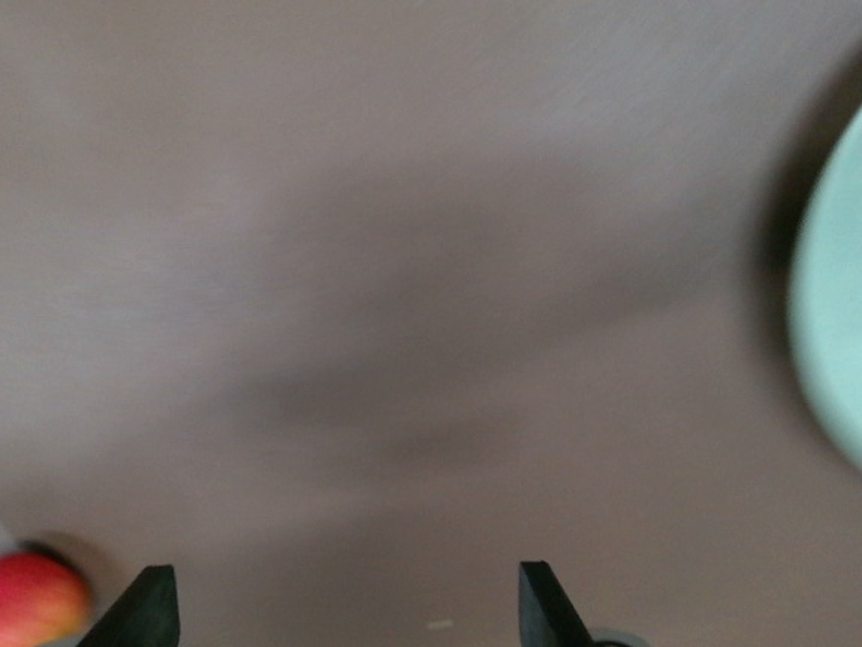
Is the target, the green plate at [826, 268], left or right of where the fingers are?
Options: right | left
right
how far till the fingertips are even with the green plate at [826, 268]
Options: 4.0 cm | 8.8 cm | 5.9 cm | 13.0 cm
5.9 cm
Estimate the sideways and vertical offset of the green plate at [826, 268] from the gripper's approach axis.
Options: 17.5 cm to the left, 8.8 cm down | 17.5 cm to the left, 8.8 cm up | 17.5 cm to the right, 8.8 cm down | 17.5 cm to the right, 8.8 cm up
17.5 cm to the right, 8.8 cm up
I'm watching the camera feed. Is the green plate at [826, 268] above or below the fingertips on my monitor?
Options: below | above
above
